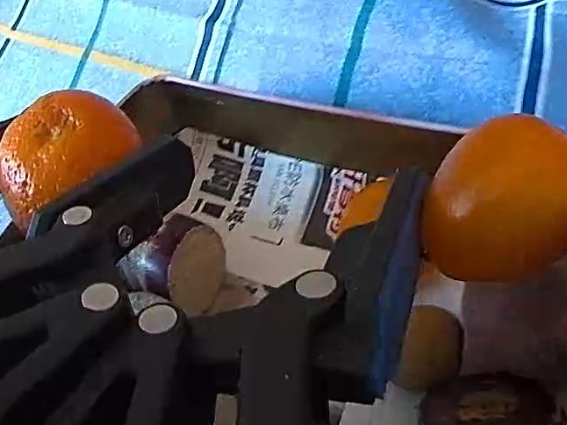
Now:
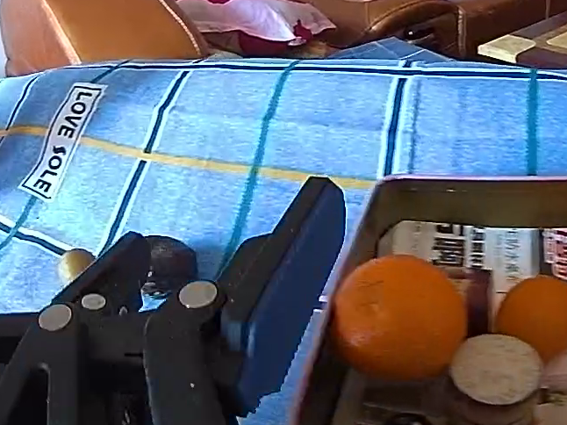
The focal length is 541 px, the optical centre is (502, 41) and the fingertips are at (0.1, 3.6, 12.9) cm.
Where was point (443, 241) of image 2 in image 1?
[221, 160]
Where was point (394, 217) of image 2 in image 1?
[173, 122]
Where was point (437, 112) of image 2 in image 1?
[262, 2]
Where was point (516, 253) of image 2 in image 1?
[293, 191]
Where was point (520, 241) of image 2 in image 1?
[303, 178]
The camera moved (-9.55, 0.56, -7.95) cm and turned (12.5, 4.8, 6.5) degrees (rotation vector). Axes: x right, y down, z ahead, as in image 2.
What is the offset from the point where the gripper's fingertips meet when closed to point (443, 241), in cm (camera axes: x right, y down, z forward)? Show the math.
Match in image 1: (221, 160)
Lens distortion: too large to triangulate
Estimated depth ~ 25.1 cm
Right of the camera ~ -2.9 cm
Down from the camera ~ 9.8 cm
Offset = (right, down, depth) - fingertips = (-2.9, 9.8, 25.1) - (0.1, 3.6, 12.9) = (-3.0, 6.2, 12.2) cm
Would closing now pinch that exact spot? no
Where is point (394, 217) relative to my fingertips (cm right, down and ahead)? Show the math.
Match in image 1: (173, 122)
Lens distortion: too large to triangulate
Estimated depth ~ 25.2 cm
Right of the camera ~ -5.3 cm
Down from the camera ~ 8.6 cm
Offset = (right, down, depth) - fingertips = (-5.3, 8.6, 25.2) - (0.1, 3.6, 12.9) = (-5.4, 5.0, 12.3) cm
Would closing now pinch that exact spot? no
